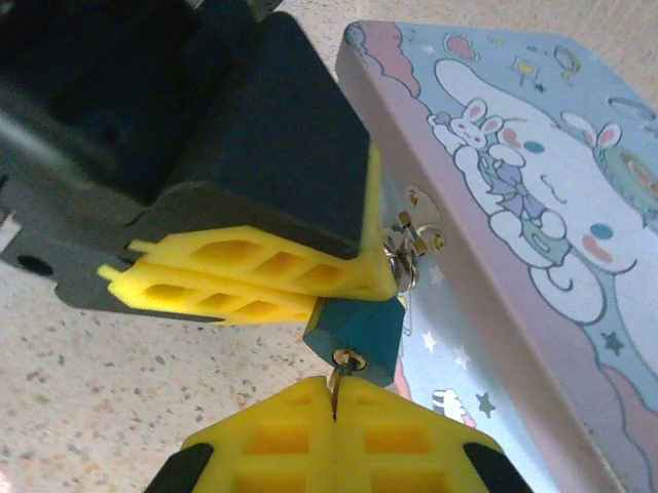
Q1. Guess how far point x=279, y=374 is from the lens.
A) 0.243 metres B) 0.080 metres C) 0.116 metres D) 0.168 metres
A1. D) 0.168 metres

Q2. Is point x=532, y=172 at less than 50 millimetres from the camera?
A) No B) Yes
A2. A) No

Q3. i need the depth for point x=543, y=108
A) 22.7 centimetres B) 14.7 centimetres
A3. B) 14.7 centimetres

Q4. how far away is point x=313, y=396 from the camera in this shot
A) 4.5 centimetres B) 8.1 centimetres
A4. B) 8.1 centimetres

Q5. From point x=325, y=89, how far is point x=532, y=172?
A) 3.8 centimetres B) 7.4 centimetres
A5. B) 7.4 centimetres

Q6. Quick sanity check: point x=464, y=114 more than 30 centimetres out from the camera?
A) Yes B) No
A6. B) No

